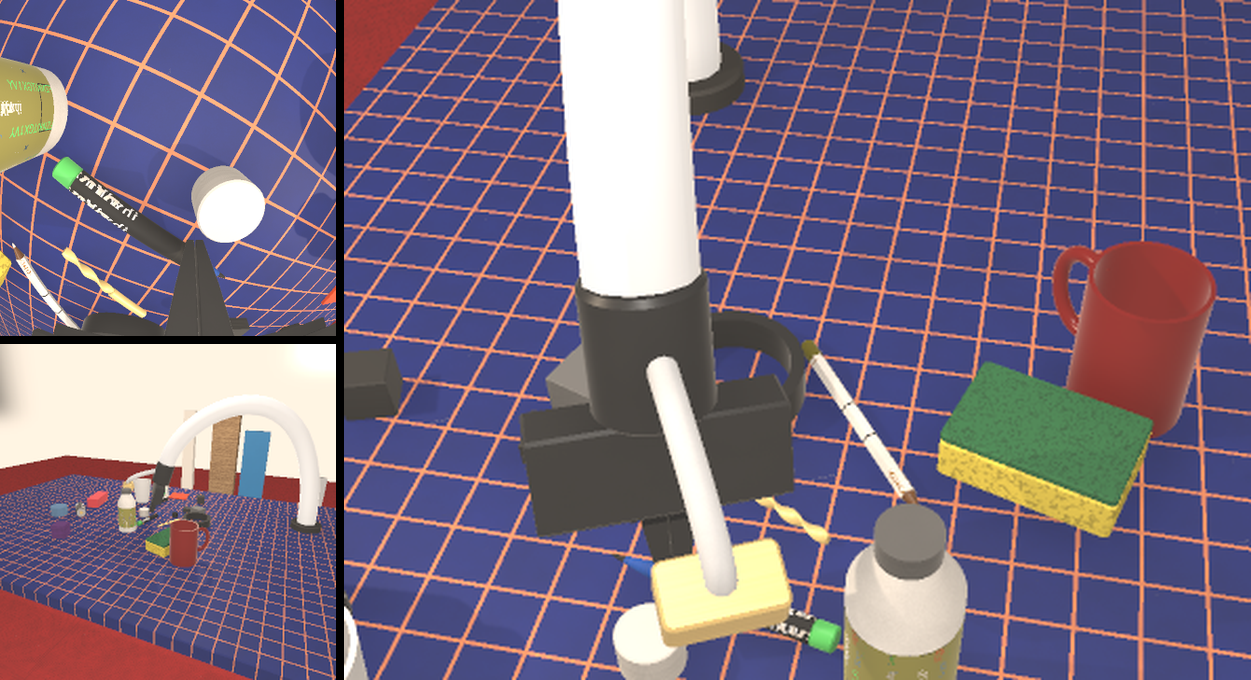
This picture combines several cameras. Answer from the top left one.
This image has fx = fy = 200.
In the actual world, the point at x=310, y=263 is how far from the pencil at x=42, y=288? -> 0.245 m
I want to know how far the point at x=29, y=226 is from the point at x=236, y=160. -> Roughly 0.150 m in a straight line.
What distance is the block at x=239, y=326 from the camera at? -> That's 0.140 m.
